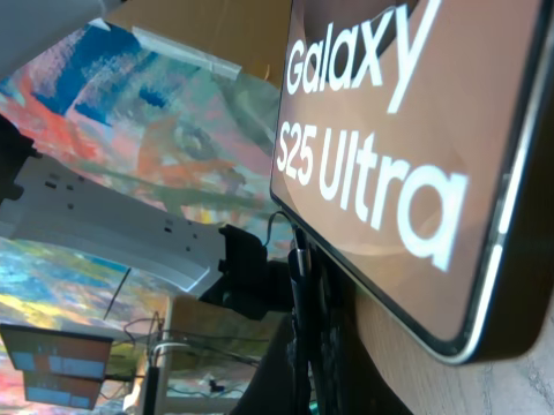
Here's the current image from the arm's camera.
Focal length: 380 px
- I need to know whether the phone at [399, 173] is less than 3 centimeters from the hand's fingertips. True or false?
= false
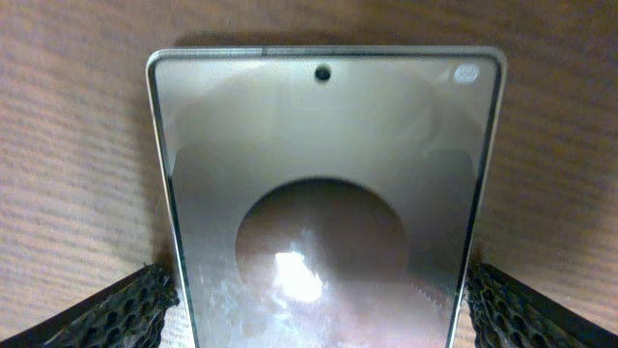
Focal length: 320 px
- I need to know whether the phone at [323, 193] is less than 2 centimeters from the hand's fingertips. True or false?
= false
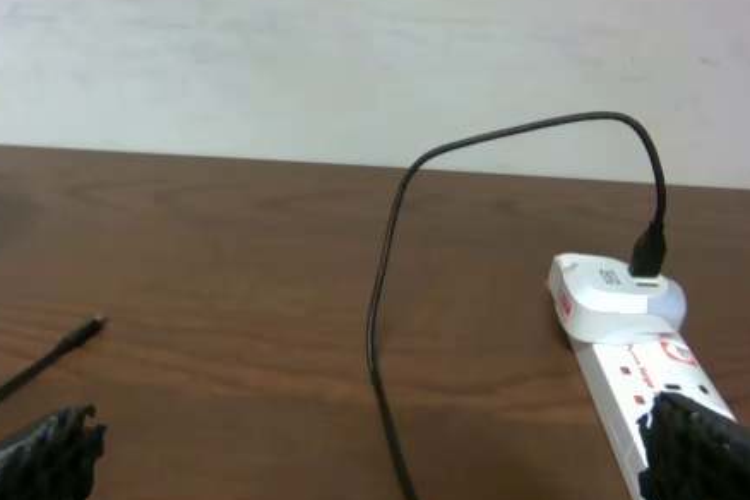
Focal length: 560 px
- I need to know whether the socket at [634, 350] is less than 10 centimeters from the hand's fingertips. True or false?
= false
